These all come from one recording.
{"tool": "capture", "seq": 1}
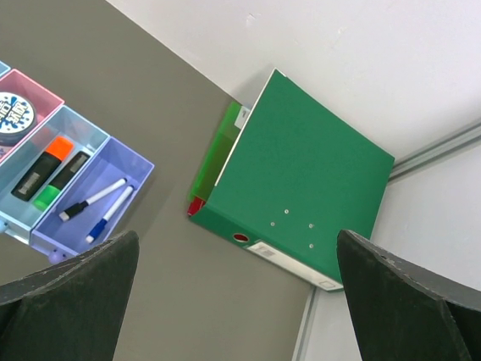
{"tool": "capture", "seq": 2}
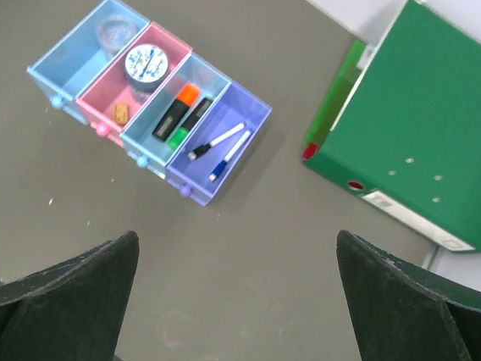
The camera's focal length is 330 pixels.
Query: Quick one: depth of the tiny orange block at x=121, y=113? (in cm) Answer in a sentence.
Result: It's 52.5 centimetres away.
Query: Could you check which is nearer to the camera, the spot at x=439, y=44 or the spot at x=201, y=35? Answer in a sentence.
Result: The spot at x=439, y=44 is in front.
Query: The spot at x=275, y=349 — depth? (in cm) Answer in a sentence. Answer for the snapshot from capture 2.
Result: The camera is 48.6 centimetres from the spot at x=275, y=349.
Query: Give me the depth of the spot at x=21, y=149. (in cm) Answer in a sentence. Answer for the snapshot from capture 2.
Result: It's about 49.0 centimetres away.
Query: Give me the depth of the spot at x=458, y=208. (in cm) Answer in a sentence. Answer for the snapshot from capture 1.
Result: The depth is 52.1 centimetres.
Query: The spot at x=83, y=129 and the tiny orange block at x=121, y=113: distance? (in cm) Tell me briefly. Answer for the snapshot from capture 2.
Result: Around 6.2 centimetres, point to point.
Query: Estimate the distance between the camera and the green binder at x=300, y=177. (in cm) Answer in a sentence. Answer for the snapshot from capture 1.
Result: The green binder at x=300, y=177 sits about 58.2 centimetres away.
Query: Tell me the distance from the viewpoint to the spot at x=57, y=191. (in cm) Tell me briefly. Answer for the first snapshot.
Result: 45.8 centimetres or so.
